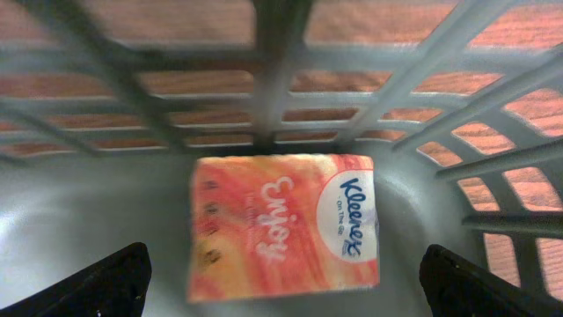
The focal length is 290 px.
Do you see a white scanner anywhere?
No
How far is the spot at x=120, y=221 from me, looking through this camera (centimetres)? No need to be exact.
12 cm
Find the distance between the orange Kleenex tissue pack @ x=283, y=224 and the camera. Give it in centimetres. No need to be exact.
11 cm
